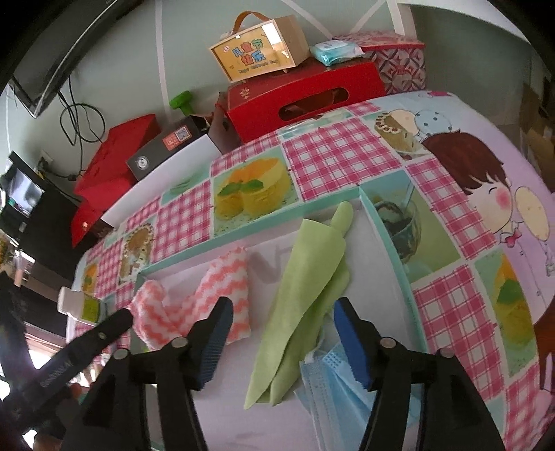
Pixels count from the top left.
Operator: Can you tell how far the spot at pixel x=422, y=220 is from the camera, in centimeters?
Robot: 16.6
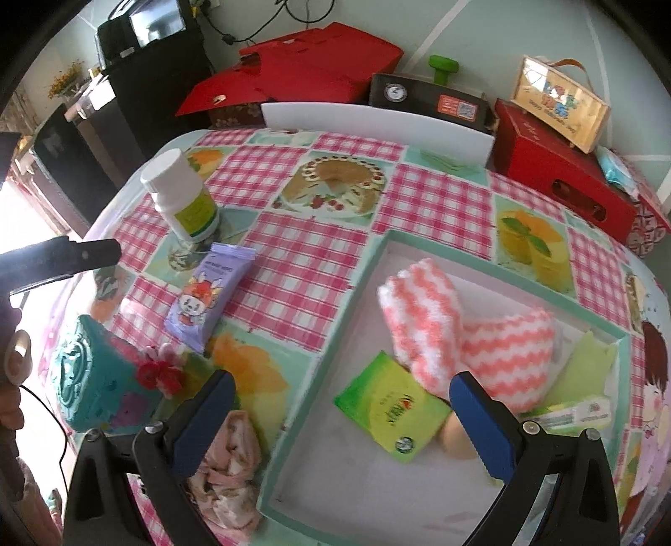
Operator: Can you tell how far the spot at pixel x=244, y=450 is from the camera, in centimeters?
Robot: 14.2
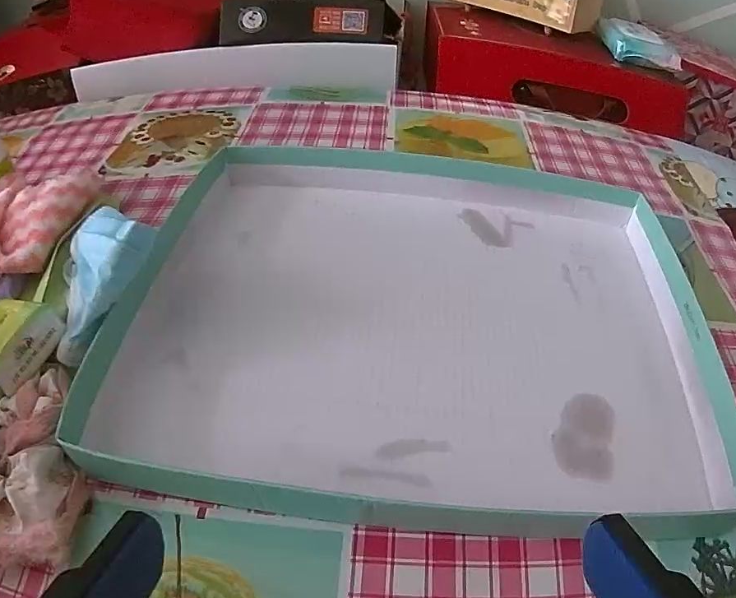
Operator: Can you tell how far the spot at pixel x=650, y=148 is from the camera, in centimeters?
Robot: 43.4
